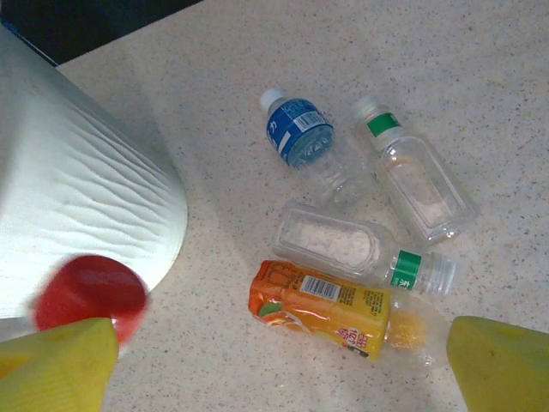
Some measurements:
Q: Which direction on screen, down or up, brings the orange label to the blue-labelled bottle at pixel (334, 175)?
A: Up.
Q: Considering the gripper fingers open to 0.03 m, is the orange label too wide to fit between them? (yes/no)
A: Yes.
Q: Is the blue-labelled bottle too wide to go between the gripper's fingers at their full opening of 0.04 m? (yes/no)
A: Yes.
